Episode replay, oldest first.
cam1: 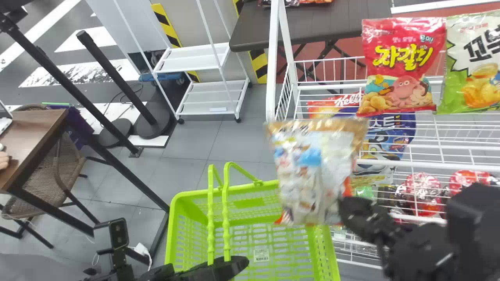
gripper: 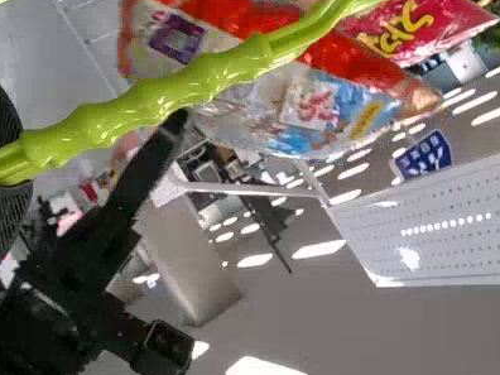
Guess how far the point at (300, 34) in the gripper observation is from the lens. About 7 inches.
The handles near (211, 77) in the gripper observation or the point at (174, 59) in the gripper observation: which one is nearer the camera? The handles near (211, 77) in the gripper observation.
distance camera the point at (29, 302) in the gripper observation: About 13 inches.
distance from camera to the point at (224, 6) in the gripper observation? About 11 inches.
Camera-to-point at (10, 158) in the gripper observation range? About 6 inches.
